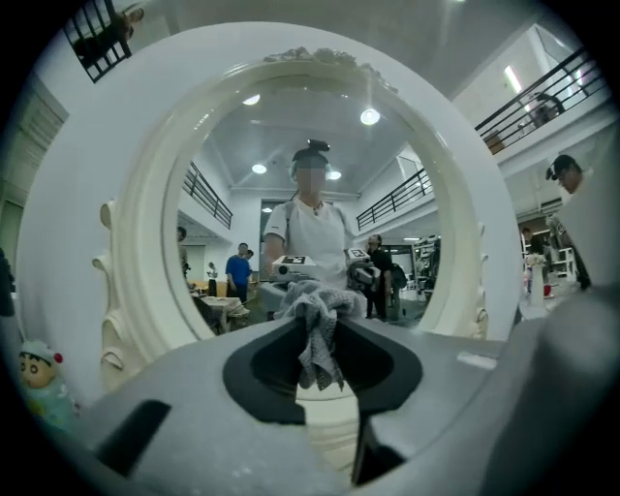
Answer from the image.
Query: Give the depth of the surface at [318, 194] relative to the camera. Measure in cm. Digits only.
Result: 72.5
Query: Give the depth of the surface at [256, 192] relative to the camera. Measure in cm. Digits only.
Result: 590.2
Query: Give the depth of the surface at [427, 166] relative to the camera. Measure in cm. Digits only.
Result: 24.6
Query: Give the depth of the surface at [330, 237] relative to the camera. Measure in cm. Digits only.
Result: 66.4
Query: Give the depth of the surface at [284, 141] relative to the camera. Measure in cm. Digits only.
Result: 387.2
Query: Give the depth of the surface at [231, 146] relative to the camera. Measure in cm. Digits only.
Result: 366.8
